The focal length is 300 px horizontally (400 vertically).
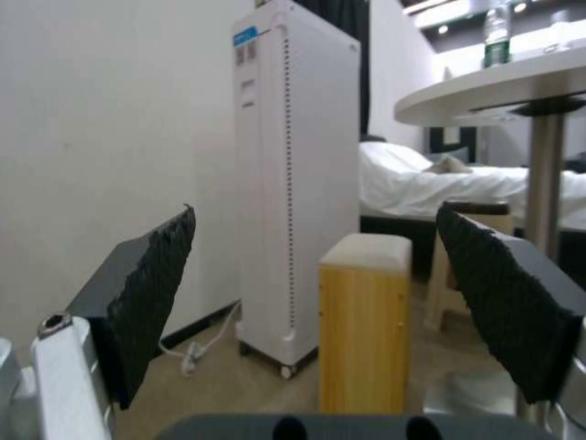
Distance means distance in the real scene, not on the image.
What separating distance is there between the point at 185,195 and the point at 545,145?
1.296 m

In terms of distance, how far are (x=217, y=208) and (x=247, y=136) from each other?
50.0cm

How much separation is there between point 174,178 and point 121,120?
273mm

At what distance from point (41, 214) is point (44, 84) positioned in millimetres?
317

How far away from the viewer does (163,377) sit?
115.9cm

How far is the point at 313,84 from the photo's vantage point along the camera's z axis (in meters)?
1.092

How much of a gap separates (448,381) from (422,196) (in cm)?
102.0

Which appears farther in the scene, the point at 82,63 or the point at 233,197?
the point at 233,197

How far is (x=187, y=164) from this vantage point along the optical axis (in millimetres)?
1375

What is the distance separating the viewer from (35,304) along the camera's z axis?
0.964 m

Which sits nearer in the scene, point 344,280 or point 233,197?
point 344,280

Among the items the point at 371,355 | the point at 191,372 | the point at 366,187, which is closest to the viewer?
the point at 371,355

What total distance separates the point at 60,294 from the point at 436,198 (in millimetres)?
1871

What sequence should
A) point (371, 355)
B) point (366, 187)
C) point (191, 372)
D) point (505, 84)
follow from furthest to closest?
point (366, 187)
point (191, 372)
point (371, 355)
point (505, 84)

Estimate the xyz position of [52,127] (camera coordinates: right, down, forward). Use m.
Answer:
(-0.794, -0.230, 0.971)

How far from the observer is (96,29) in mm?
1059

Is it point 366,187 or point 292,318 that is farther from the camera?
point 366,187

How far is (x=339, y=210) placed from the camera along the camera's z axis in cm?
127.8

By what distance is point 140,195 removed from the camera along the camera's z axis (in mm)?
1212

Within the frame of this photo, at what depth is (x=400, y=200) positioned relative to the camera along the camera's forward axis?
1.957 m

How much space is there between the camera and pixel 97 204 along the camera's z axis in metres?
1.091

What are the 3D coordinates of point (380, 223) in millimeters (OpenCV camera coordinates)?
(631, 17, 2139)

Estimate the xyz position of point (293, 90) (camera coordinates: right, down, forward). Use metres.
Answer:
(0.003, -0.333, 1.012)
